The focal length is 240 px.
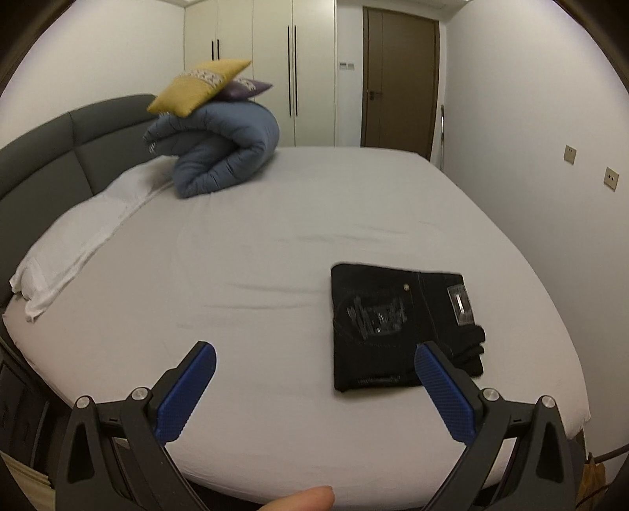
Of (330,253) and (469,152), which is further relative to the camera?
(469,152)

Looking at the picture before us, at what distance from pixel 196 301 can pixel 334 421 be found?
1.082ft

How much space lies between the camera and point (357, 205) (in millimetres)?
715

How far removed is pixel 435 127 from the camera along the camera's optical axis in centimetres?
219.7

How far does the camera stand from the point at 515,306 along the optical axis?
0.36 meters

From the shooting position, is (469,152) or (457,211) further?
(469,152)

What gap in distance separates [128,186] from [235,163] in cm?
60.2

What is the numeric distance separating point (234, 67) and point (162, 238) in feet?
2.48

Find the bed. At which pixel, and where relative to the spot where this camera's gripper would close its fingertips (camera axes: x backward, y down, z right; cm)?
(256, 244), offset (-44.2, -8.6, -13.4)

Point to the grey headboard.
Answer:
(51, 157)

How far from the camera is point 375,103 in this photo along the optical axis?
2161 millimetres

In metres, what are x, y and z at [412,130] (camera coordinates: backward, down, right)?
(-2.291, -1.558, 1.164)

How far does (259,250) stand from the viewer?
55.3cm

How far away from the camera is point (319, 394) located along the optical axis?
0.944ft

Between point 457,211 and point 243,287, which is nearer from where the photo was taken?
point 243,287

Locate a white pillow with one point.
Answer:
(79, 239)

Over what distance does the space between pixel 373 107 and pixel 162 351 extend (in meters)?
2.81

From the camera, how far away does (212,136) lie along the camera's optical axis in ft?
2.60

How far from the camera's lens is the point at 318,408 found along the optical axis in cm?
27.1

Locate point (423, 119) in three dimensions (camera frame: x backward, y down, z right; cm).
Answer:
(-218.3, -167.2, 128.0)

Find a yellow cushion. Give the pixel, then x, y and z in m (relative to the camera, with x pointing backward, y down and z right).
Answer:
(196, 86), at (-0.660, -0.690, -0.445)

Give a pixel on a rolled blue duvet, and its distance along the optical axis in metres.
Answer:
(220, 153), 0.831 metres

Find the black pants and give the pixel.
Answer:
(397, 326)
